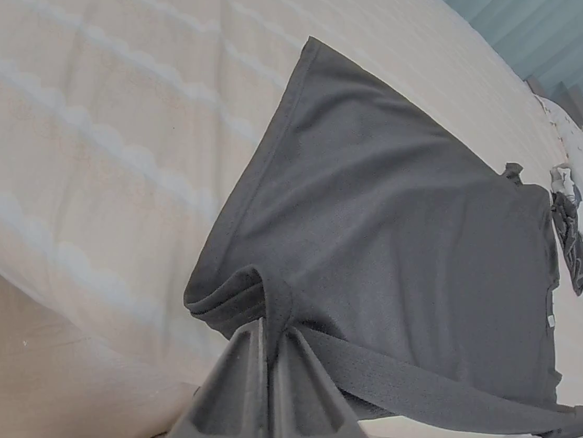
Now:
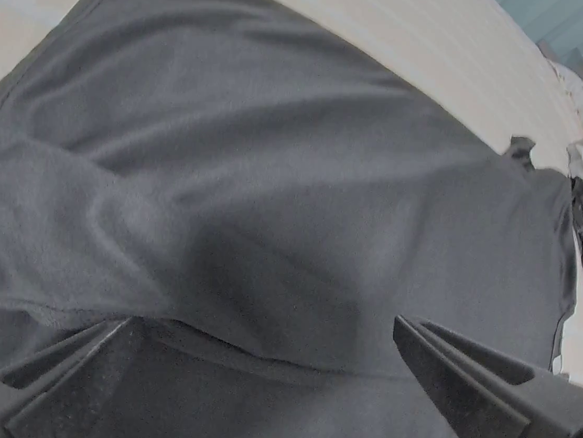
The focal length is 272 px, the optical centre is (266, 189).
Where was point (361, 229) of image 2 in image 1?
[440, 211]
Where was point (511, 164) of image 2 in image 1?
[507, 182]
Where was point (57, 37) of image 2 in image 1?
[291, 95]
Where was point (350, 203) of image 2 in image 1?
[435, 198]
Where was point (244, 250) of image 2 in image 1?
[403, 216]
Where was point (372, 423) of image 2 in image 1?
[459, 310]
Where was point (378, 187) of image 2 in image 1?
[444, 191]
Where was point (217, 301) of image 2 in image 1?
[399, 238]
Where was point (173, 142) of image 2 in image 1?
[369, 165]
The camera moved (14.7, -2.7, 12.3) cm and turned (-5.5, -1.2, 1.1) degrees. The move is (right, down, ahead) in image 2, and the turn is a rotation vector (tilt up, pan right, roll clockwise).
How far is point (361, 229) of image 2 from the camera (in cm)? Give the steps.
Match in image 1: (440, 211)
Lens distortion: too large to triangulate
Depth: about 14.3 cm
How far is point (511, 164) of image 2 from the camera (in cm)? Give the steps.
Match in image 1: (507, 182)
Lens distortion: too large to triangulate
Depth: about 24.0 cm
